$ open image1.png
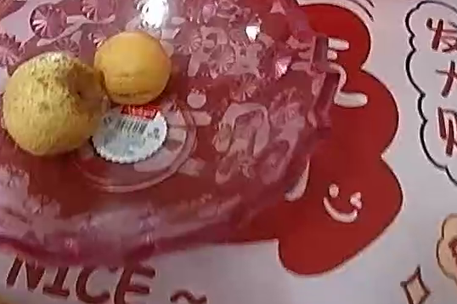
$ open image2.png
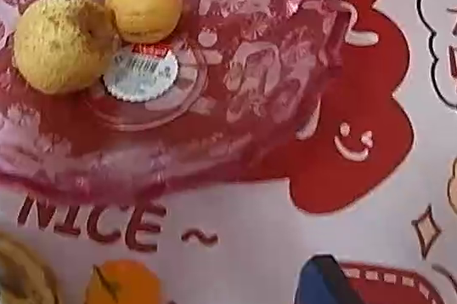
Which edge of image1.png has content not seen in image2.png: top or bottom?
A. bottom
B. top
B. top
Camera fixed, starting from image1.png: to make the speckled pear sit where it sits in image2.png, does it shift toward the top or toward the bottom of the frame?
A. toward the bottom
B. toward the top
B. toward the top
